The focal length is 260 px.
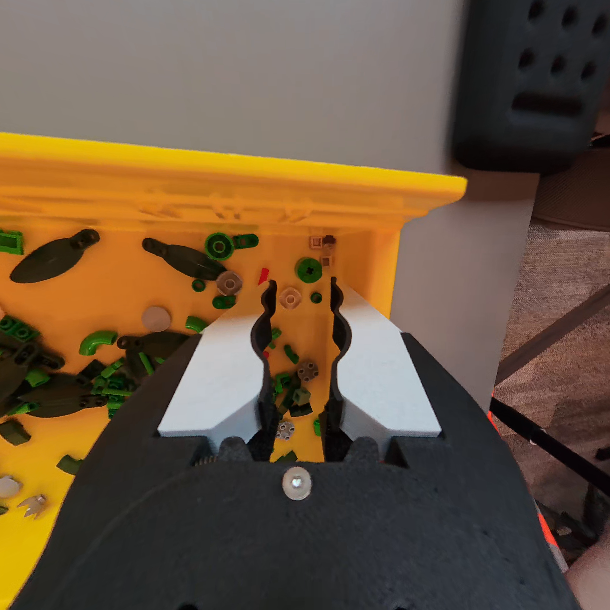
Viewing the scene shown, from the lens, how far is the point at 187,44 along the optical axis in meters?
0.13

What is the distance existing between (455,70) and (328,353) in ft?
0.64

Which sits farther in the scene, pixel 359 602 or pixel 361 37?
pixel 361 37

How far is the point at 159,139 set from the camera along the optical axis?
13.5 centimetres

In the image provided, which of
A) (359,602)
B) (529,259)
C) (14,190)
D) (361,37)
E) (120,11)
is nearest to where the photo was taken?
(359,602)

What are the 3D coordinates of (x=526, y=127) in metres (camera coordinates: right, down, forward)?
(0.133, -0.107, 0.154)

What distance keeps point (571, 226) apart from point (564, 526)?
2371 mm

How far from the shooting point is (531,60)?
0.475ft

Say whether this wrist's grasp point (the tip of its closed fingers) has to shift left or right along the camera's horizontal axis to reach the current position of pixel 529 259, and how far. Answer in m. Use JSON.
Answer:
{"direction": "right", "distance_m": 0.950}

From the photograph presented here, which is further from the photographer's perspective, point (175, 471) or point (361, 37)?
point (361, 37)

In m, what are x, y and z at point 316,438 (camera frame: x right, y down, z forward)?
(0.010, 0.108, 0.206)

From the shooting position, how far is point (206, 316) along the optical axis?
0.16 metres

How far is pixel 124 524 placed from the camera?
0.04 m

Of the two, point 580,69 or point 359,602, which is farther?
point 580,69

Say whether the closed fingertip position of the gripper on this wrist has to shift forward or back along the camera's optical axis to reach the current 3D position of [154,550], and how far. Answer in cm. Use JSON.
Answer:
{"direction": "back", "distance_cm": 11.1}

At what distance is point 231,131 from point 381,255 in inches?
4.21

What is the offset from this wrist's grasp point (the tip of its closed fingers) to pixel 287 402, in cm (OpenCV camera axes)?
(-1.2, 8.5, 3.3)

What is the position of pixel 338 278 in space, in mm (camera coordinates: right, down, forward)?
(21, -17, 163)

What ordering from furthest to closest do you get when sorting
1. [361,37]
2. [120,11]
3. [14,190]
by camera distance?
[361,37] → [120,11] → [14,190]

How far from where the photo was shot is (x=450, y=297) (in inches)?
7.91

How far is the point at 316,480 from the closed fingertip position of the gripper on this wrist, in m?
0.11

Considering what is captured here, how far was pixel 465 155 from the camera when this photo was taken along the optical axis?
164mm

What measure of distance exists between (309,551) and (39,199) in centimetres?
11.0

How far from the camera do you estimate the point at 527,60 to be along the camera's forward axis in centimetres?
14.6

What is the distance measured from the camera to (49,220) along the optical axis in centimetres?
12.3

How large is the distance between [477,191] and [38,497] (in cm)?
36.0

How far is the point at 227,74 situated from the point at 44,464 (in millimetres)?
258
